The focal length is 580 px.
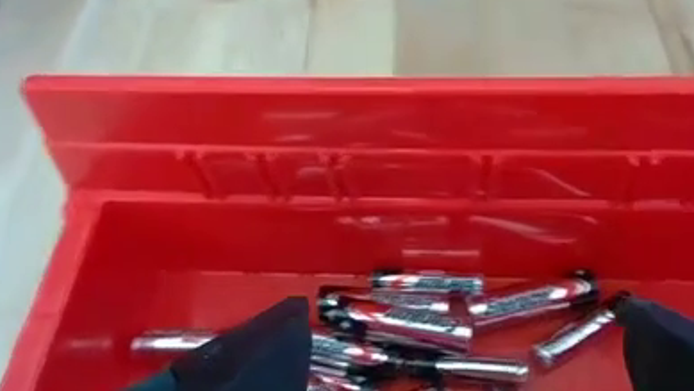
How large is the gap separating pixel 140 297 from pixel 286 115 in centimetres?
11.0

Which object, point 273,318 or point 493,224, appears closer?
point 273,318

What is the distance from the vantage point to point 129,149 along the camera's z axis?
19.4 cm

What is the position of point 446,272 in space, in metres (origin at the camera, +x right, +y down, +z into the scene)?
(0.040, 0.030, 0.225)

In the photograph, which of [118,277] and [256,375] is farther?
[118,277]

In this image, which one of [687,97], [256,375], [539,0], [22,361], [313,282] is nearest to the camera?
[256,375]

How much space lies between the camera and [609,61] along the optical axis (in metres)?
0.289

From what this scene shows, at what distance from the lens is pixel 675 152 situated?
6.54 inches

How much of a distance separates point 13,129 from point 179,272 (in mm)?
141

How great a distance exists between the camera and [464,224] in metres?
0.203

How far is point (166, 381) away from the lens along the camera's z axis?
0.074m

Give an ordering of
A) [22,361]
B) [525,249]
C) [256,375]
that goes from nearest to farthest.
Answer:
[256,375], [22,361], [525,249]

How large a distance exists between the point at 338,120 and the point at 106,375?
0.415 ft

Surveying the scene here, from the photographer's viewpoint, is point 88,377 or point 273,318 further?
point 88,377

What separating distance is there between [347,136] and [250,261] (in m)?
0.085

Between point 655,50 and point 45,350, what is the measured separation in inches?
11.83

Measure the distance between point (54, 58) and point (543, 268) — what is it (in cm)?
29.2

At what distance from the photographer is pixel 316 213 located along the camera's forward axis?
20.7cm

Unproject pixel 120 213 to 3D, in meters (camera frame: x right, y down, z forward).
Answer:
(-0.081, 0.007, 0.217)

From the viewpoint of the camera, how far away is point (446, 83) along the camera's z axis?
0.530 ft

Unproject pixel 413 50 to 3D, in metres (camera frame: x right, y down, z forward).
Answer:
(0.036, -0.077, 0.311)

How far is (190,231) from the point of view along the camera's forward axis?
0.223 meters

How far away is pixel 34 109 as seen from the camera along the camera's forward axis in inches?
7.31
